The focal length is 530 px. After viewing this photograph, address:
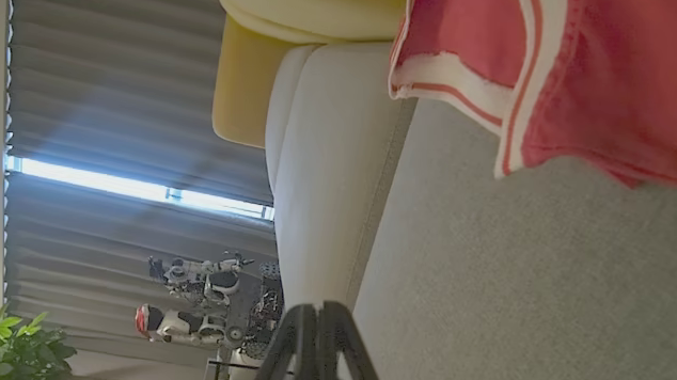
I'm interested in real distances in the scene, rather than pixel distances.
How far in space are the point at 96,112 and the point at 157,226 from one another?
2.972 feet

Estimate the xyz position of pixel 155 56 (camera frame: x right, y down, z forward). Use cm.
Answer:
(-124.7, -90.0, 370.3)

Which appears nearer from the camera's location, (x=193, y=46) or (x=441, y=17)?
(x=441, y=17)

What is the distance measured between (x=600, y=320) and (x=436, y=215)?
0.149 m

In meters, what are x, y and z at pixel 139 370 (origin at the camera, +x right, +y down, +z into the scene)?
(-1.546, 1.391, 3.847)

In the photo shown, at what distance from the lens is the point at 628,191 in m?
0.184

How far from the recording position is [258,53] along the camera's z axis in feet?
9.465

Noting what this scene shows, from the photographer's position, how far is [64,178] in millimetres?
3739

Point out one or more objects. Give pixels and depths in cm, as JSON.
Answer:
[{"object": "garment", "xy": [622, 1], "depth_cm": 15.3}]

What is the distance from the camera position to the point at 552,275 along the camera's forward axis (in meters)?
0.207

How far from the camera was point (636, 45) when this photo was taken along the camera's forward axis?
149mm

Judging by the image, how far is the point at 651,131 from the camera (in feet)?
0.470

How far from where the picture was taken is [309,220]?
2.883 ft

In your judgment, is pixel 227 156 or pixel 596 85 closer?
pixel 596 85

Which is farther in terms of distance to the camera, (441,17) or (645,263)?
(441,17)

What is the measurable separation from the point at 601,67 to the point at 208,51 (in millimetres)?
3843

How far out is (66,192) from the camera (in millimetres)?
3768

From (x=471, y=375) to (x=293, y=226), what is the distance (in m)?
0.874
